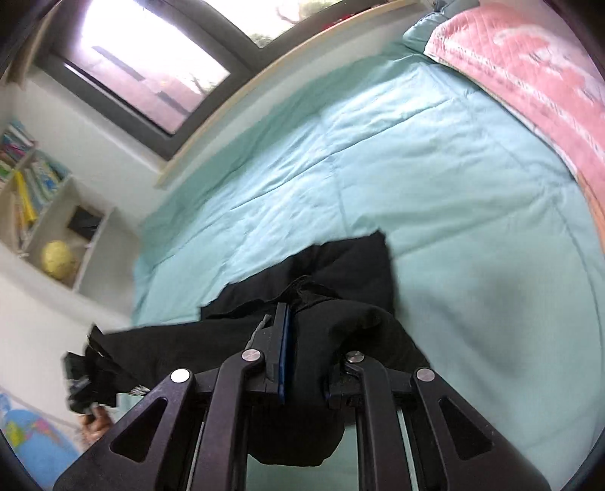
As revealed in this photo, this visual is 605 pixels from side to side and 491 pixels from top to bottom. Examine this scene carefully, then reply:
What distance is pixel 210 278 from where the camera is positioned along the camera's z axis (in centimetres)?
72.9

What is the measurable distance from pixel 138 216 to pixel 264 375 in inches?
55.55

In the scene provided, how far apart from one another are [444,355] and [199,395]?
1.142 feet

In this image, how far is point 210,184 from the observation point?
3.028 ft

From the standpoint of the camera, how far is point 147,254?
111.2cm

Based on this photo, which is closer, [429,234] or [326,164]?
[429,234]

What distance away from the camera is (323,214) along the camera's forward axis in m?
0.554

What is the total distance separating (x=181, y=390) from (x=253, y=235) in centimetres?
63.8

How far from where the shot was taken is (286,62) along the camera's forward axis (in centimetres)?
60.5

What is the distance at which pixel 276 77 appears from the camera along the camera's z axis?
649 millimetres

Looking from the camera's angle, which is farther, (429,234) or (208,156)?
(208,156)

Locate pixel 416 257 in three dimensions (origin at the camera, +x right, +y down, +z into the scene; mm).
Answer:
(204, 15, 376)

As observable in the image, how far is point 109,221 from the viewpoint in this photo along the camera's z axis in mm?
1033

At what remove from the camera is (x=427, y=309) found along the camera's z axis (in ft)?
1.071

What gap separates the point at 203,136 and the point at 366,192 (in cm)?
69.9

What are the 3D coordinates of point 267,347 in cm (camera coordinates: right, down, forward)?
(-1.3, 3.8, 8.5)

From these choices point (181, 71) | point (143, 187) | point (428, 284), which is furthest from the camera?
point (143, 187)

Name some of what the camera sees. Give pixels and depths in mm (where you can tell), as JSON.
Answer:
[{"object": "yellow ball", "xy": [57, 259]}, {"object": "jacket", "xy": [340, 272], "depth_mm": 408}]
